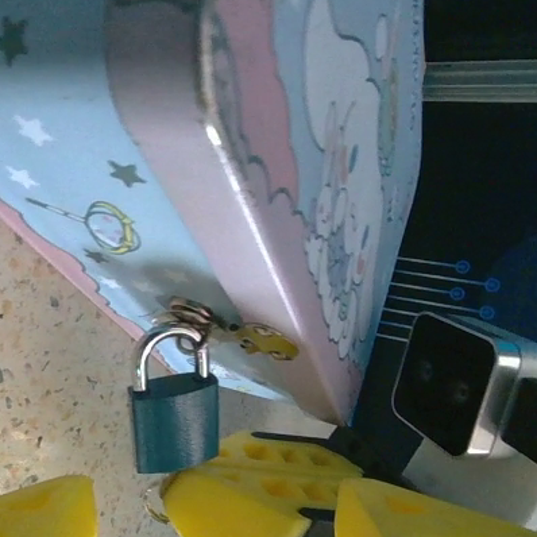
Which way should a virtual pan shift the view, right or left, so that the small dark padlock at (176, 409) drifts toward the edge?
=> Right
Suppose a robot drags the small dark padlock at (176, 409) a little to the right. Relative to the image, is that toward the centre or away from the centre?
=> Toward the centre
